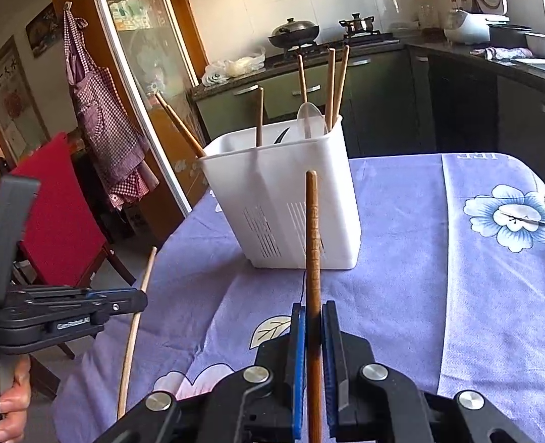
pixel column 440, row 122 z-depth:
1.329m.
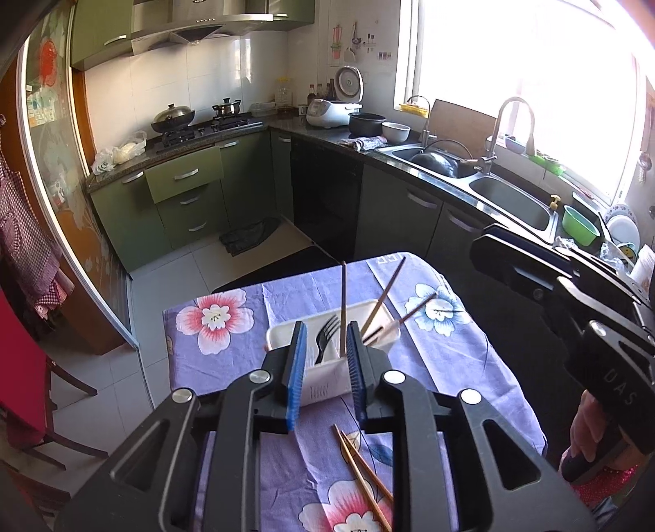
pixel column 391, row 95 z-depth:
1.259m.
